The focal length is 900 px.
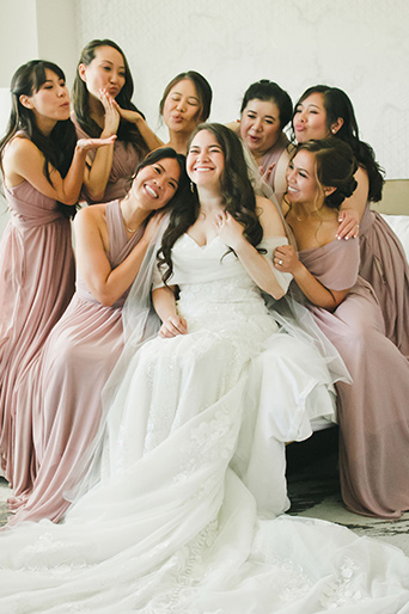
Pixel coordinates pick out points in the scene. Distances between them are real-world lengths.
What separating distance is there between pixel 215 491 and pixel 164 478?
0.15 meters

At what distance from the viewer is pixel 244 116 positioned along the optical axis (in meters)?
3.45

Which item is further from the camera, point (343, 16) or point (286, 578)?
point (343, 16)

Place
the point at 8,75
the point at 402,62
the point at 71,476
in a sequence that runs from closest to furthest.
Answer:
the point at 71,476 < the point at 402,62 < the point at 8,75

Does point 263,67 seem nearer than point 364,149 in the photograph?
No

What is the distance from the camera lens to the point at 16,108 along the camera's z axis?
3239 mm

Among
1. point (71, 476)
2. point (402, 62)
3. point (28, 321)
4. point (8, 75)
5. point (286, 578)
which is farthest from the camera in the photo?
point (8, 75)

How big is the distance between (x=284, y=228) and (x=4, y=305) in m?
1.08

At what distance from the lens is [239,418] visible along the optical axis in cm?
263

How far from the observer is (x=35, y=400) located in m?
3.02

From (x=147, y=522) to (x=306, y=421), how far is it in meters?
0.57

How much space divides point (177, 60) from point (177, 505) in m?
3.86

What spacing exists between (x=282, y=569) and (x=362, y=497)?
0.71 meters

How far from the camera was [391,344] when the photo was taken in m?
3.03

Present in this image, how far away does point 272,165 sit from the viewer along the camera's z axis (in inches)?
133

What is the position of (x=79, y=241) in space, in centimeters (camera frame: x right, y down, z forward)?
(-42, -22, 304)

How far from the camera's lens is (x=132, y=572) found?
2204 millimetres

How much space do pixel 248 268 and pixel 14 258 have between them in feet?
3.06

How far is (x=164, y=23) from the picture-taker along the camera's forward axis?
570 cm

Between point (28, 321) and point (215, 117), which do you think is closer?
point (28, 321)

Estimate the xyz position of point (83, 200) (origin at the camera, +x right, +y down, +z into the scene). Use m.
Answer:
(-0.46, -0.40, 3.39)

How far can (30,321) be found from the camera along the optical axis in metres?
3.25

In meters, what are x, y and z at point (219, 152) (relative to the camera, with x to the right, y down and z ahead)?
(0.05, -0.51, 2.94)
